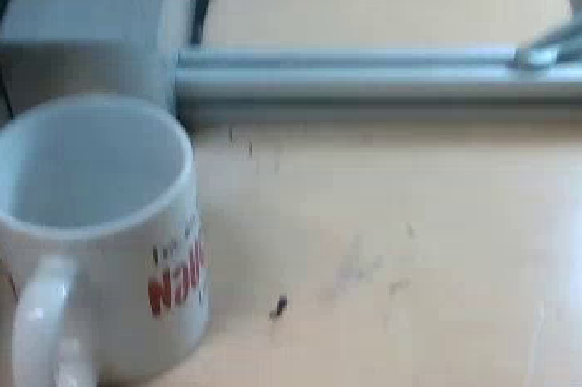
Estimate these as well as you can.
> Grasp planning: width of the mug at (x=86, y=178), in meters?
Approx. 0.077 meters.
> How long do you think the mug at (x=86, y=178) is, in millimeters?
Approx. 120 millimeters.
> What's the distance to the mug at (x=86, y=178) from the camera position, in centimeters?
Approx. 43.3 centimeters.
